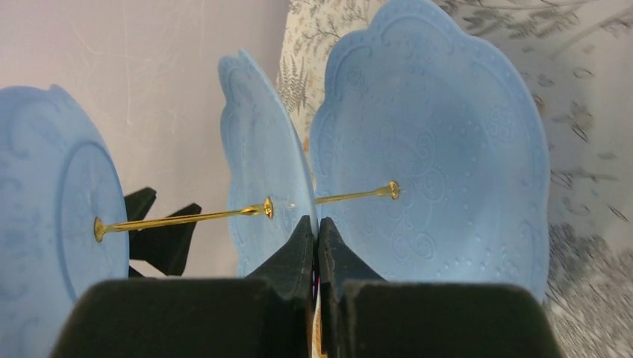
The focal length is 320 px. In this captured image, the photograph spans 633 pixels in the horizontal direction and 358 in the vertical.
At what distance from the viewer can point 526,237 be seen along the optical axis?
0.16 metres

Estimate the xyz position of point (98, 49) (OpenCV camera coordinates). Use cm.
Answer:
(-30.8, -18.5, 44.4)

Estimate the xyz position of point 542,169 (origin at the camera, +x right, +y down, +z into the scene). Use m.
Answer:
(0.109, -0.006, 0.156)

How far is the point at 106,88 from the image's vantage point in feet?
1.53

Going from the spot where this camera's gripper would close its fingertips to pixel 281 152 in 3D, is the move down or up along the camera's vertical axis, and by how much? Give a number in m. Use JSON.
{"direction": "up", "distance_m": 0.033}

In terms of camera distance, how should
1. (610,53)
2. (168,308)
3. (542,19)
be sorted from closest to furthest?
(168,308), (610,53), (542,19)

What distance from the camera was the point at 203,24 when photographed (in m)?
0.49

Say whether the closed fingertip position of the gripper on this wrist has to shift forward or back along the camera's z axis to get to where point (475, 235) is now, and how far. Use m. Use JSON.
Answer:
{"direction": "forward", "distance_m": 0.035}

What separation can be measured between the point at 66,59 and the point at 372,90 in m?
0.45

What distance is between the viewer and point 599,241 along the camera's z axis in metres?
0.15

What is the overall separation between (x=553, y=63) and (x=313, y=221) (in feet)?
0.50

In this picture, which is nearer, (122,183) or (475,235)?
(475,235)

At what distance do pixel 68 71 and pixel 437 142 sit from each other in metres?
0.50

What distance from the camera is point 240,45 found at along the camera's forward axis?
1.713ft

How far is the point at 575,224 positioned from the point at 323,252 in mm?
141

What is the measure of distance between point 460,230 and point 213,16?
0.48 m

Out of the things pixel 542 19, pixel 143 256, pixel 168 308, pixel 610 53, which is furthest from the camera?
pixel 143 256

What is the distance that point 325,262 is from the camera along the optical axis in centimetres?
9.0

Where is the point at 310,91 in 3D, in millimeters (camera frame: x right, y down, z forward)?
(-11, -117, 414)

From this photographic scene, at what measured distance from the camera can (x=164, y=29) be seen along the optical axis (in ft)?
1.53

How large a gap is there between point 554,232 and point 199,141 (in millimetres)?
524

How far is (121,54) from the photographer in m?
0.46

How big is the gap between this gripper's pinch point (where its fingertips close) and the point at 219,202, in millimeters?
521

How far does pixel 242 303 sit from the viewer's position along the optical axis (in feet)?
0.10

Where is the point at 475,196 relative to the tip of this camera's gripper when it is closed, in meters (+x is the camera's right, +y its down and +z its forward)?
(0.089, -0.010, 0.033)

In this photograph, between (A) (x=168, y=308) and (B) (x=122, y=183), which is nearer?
(A) (x=168, y=308)
